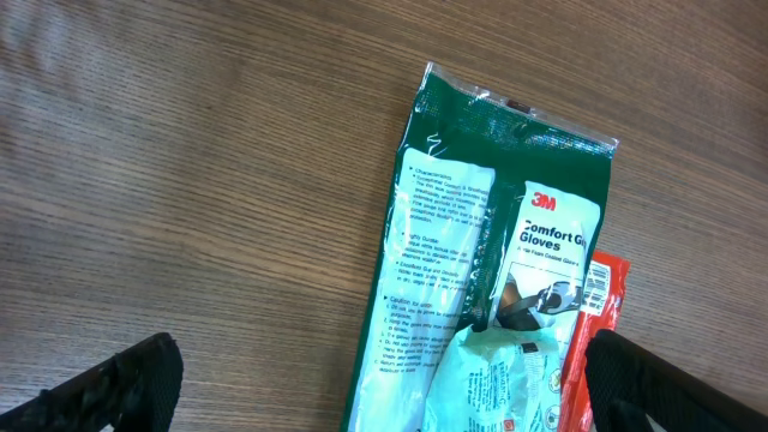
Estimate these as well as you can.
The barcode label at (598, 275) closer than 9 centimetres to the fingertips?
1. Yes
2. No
2. No

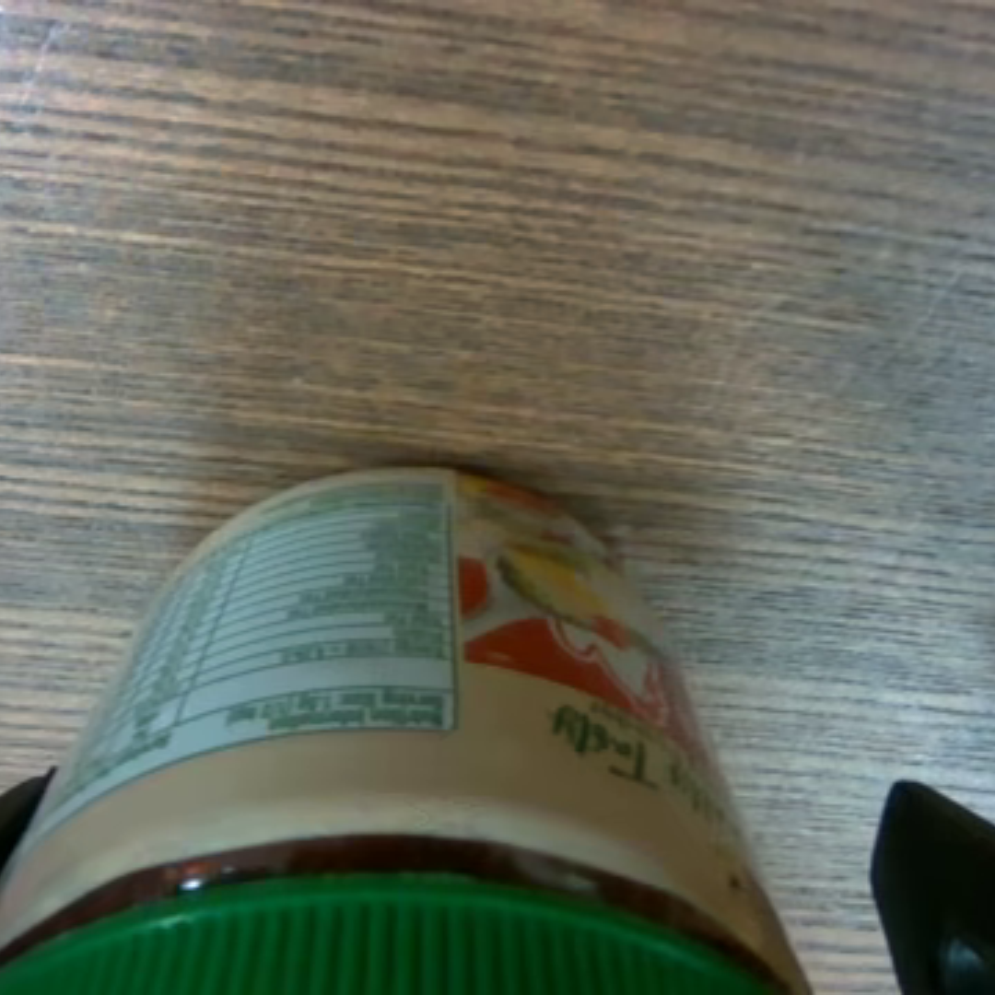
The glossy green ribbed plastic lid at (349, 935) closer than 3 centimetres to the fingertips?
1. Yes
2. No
2. No

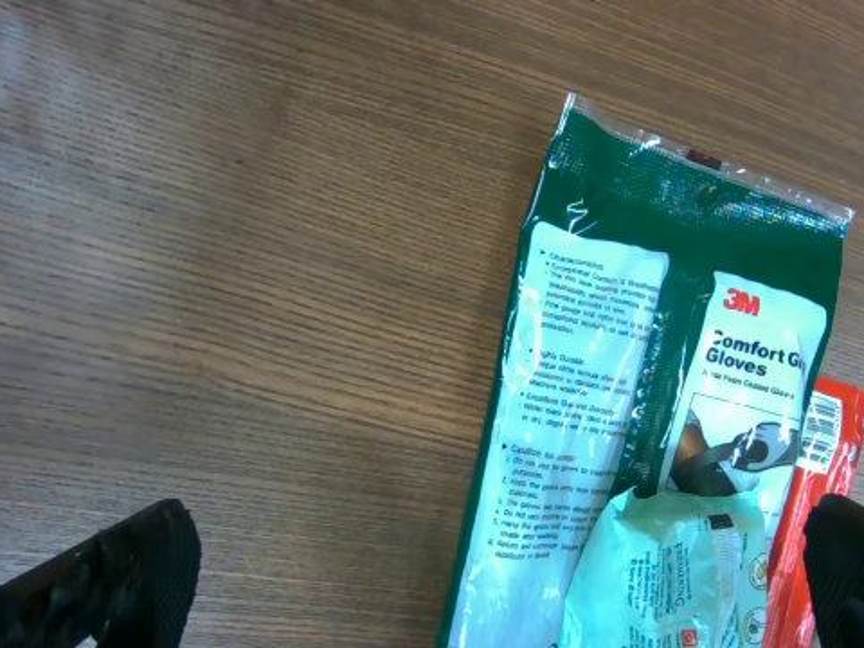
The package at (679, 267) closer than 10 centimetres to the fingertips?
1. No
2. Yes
1. No

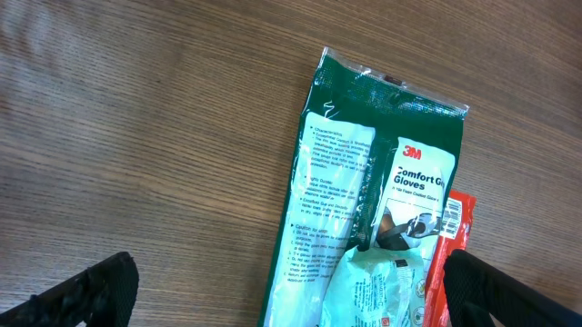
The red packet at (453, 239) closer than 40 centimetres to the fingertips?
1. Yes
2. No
1. Yes

